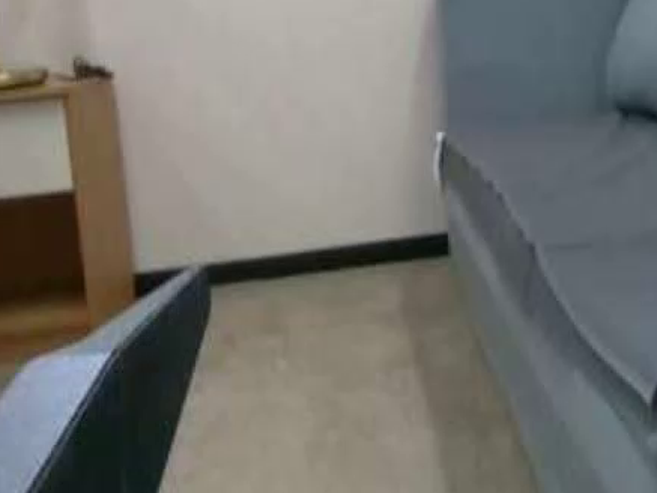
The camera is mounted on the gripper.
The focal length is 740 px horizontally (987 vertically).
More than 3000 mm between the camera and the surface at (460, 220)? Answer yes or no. no
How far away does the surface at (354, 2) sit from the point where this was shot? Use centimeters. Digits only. 190
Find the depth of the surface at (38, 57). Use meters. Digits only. 1.94
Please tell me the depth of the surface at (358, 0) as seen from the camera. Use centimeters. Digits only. 190
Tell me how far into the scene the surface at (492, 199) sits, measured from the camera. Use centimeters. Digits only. 105
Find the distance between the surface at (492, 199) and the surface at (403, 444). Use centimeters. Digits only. 34
